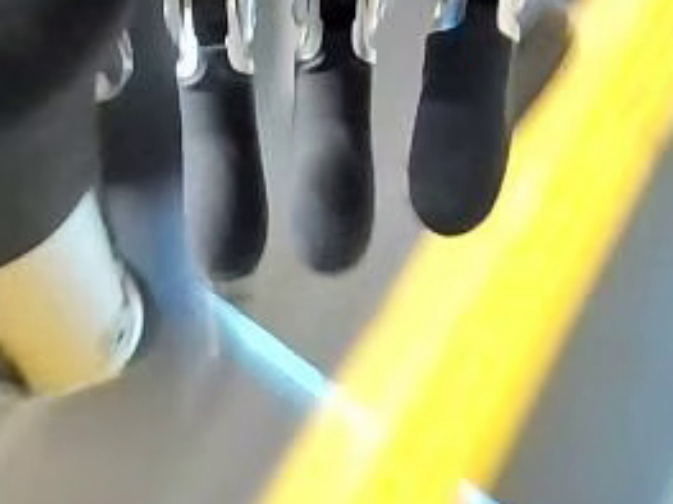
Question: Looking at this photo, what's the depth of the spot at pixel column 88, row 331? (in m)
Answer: 0.117m

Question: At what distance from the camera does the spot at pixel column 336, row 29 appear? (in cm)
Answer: 15.2cm

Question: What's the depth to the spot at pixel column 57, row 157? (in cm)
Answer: 8.5cm

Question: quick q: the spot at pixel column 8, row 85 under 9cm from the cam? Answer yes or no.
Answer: Yes

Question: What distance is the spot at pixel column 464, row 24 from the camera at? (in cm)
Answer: 12.0cm

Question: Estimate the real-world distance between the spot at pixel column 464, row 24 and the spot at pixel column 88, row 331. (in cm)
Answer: 7.5cm

